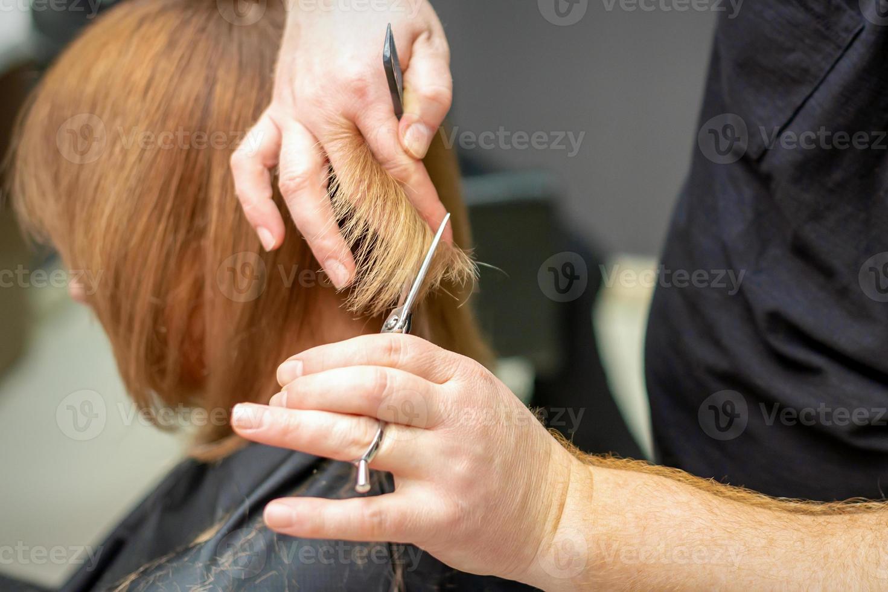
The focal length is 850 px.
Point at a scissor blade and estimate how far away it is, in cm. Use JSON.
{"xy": [424, 269], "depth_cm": 46.1}
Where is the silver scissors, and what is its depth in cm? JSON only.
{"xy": [396, 326], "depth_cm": 45.1}
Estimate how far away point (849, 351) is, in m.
0.522
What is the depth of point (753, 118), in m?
0.579
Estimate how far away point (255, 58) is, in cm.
55.6
